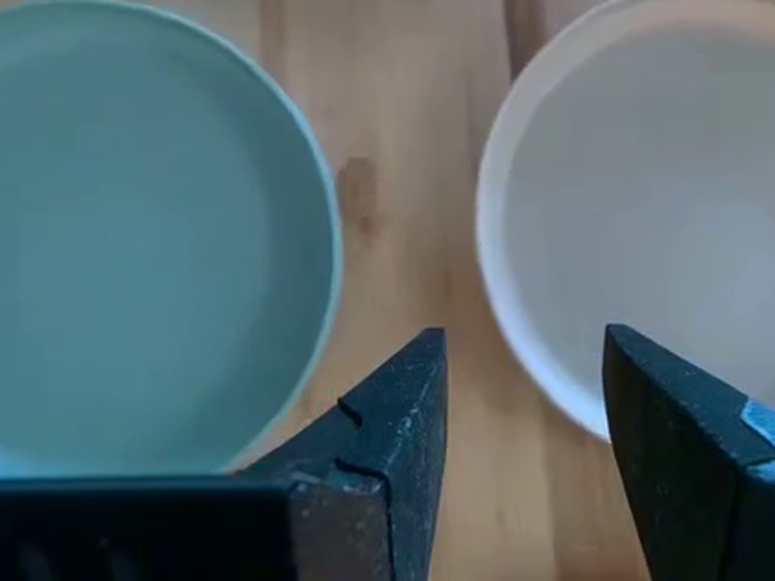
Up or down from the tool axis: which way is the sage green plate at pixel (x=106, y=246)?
It's down in the gripper's frame.
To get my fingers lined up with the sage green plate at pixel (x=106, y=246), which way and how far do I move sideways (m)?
Around 0.152 m left.
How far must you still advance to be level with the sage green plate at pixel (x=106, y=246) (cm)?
Looks like 11.9 cm.
